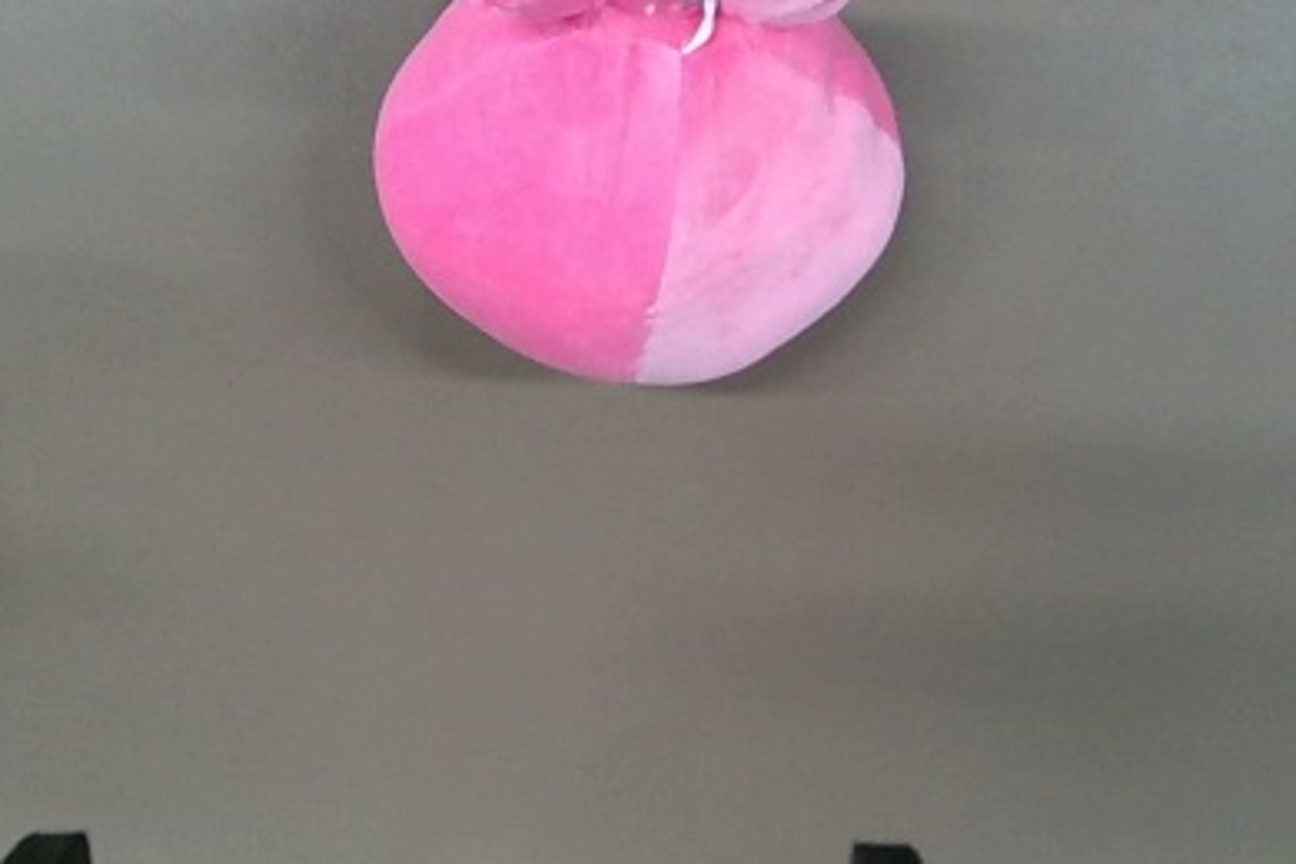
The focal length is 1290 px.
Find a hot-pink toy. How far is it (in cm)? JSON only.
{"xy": [639, 144], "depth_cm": 38.7}
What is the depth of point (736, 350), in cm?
45.0
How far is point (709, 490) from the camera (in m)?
0.556
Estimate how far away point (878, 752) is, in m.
0.581
